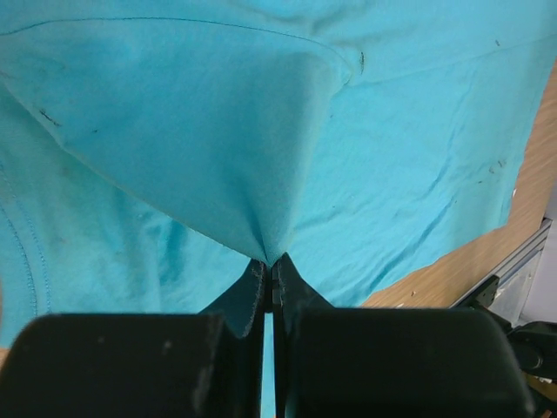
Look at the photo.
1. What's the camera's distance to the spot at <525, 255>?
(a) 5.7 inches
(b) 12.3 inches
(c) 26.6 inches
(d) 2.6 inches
(c) 26.6 inches
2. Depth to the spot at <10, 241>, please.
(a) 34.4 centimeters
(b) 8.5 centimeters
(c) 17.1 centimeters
(c) 17.1 centimeters
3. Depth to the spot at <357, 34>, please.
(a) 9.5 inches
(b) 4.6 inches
(a) 9.5 inches
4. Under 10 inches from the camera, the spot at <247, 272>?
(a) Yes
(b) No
(a) Yes
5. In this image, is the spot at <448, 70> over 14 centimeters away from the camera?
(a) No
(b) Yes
(b) Yes
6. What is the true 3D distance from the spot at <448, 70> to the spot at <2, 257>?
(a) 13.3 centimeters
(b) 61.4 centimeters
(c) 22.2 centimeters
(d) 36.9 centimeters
(d) 36.9 centimeters
